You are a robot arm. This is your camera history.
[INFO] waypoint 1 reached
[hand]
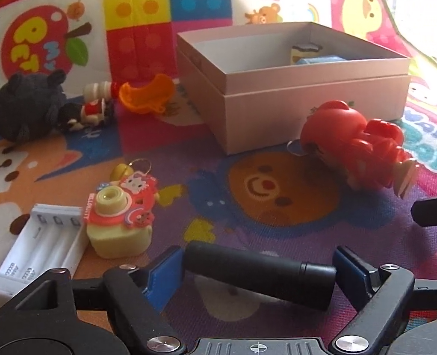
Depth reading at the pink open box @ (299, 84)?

The pink open box @ (299, 84) sits about 0.239 metres away.

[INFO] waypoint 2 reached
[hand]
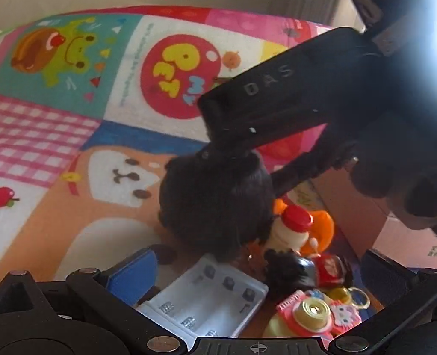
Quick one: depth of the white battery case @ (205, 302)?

0.175 metres or so.

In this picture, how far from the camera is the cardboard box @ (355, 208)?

It's 0.288 metres away.

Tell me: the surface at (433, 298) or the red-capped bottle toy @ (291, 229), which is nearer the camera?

The surface at (433, 298) is closer to the camera.

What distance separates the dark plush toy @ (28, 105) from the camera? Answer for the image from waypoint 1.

0.277 metres or so.

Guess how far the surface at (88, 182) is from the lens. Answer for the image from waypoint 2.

Somewhere near 0.277 metres.

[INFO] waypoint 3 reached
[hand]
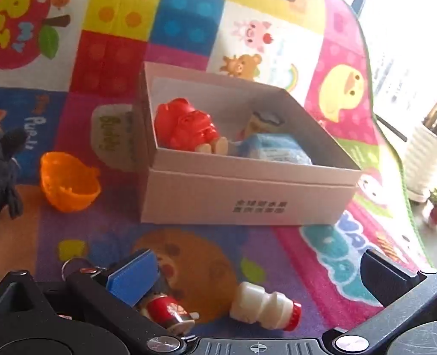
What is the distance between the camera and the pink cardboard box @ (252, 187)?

Maybe 0.249 metres.

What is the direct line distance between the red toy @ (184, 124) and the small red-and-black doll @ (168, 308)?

Around 0.185 metres.

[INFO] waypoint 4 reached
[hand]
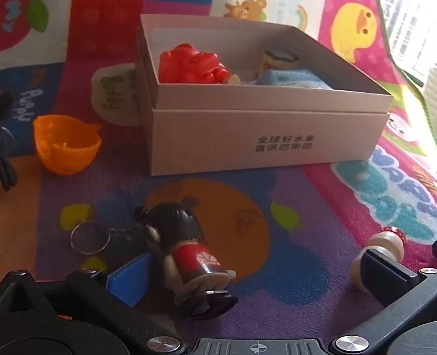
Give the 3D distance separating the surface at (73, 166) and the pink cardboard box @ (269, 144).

I'd say 0.136 metres.

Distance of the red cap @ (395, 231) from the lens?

Its depth is about 0.179 metres.

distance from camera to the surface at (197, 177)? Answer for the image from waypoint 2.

I'd say 0.191 metres.

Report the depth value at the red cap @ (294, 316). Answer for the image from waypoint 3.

0.188 metres or so.

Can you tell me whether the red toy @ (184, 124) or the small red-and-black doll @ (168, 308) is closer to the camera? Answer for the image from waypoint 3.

The small red-and-black doll is in front.

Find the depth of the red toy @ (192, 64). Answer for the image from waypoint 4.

Roughly 0.263 metres.

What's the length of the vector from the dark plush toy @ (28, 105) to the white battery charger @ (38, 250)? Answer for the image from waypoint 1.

Best guess: 0.175 metres.

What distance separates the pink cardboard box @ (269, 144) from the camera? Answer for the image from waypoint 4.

Somewhere near 0.227 metres.

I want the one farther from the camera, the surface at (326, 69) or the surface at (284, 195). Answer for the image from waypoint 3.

Probably the surface at (326, 69).

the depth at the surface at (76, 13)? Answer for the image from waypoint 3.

About 0.368 metres from the camera.

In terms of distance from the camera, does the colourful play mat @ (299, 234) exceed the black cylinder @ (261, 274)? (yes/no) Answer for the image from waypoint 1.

yes

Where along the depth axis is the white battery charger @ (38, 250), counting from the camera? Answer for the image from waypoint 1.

It's about 0.174 metres away.

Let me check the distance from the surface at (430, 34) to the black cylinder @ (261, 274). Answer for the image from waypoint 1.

~2.055 metres

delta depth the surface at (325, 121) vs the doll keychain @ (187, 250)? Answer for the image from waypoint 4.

0.089 metres farther.

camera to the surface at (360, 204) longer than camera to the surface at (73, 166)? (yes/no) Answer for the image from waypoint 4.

yes

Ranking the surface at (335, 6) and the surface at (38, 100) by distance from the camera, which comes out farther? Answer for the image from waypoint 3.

The more distant is the surface at (335, 6).

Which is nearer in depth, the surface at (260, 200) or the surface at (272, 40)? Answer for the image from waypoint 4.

The surface at (260, 200) sits closer.

